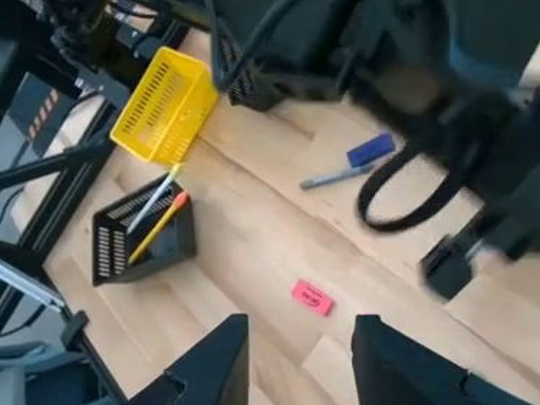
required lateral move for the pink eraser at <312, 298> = right
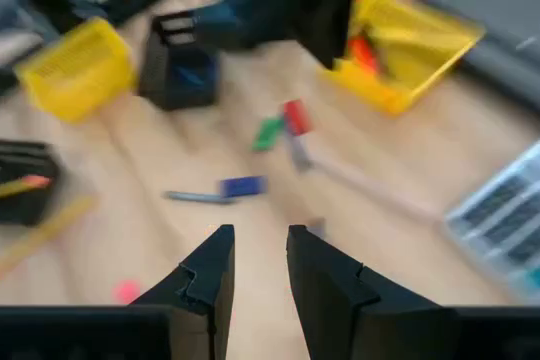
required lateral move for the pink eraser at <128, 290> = left
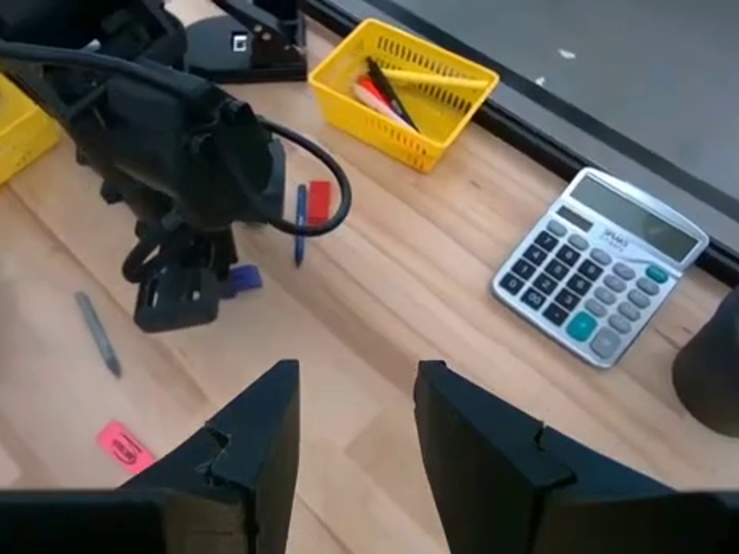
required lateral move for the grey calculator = right
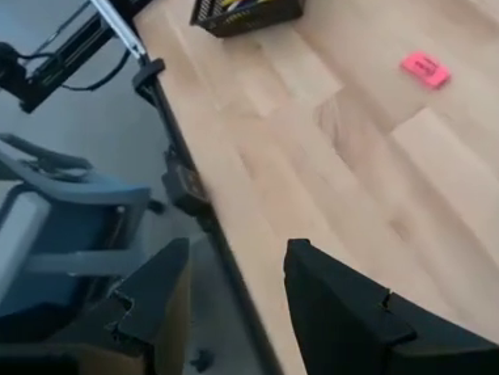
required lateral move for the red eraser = right
